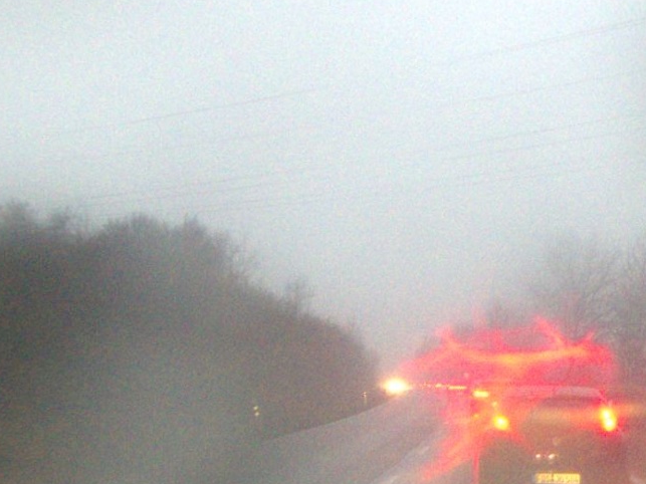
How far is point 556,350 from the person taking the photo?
16.4 metres

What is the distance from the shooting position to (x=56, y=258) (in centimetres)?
4440

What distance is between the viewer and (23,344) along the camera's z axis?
3680cm

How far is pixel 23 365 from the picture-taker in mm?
36217

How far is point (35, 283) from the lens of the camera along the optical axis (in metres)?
39.3

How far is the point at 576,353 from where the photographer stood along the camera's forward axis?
16.6m
